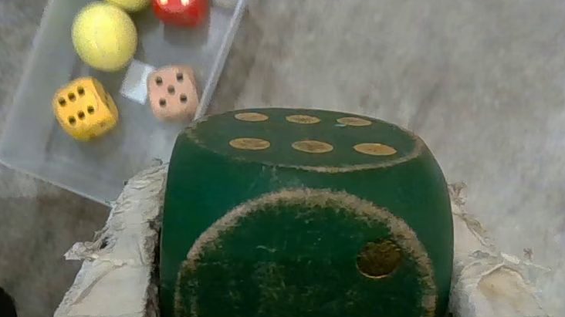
If this photo were cut into a left photo and a right photo, which one, left or right, would the tennis ball mostly fit into?
Answer:
left
To centre the tennis ball by trimming the frame, which side should I trim, left or right?
Answer:
right
Sliding the camera sideways to centre the yellow die at (86, 110), which way should it move, left or right?
Answer:
left
